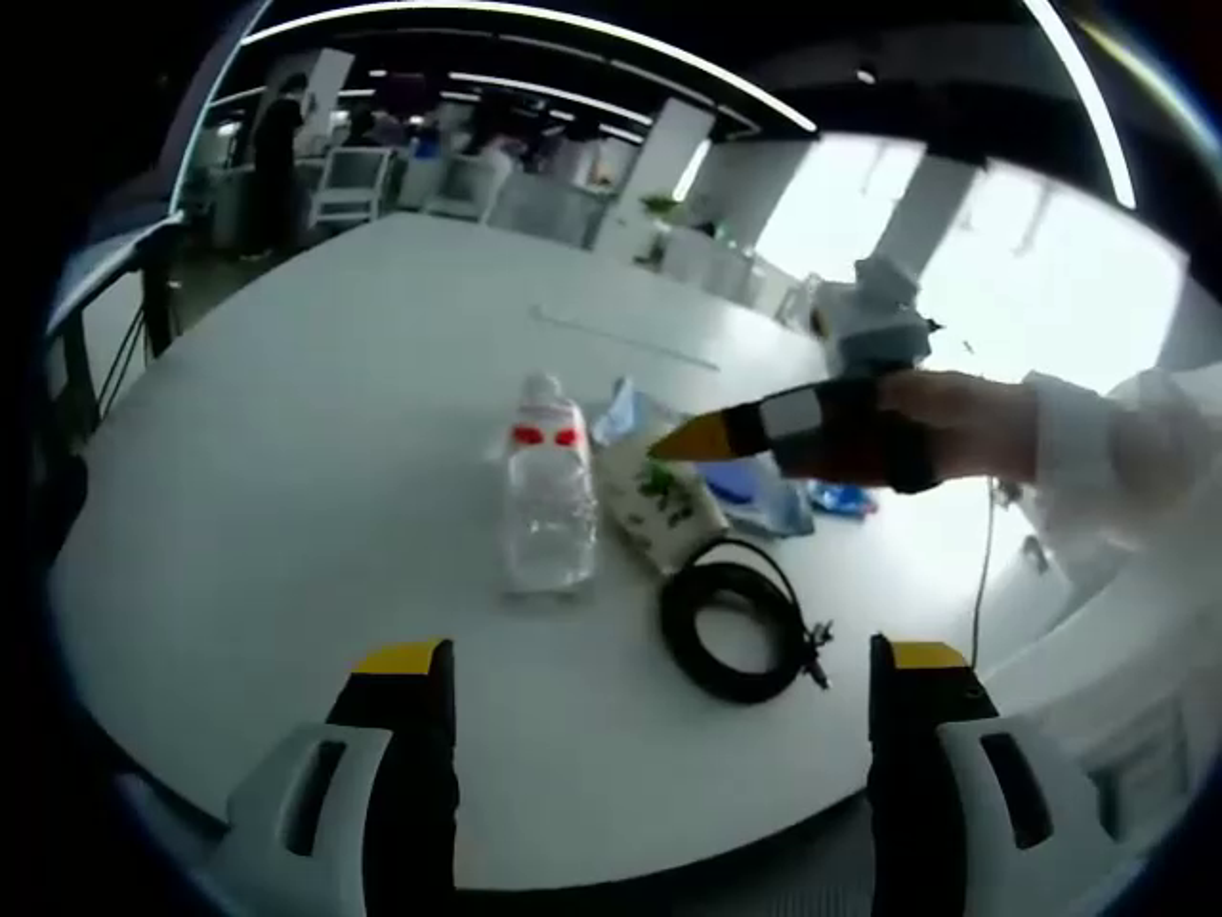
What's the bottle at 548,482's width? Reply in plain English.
The real width of the bottle at 548,482 is roughly 5.0cm.
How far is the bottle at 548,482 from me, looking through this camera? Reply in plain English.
The bottle at 548,482 lies at roughly 22.2cm from the camera.
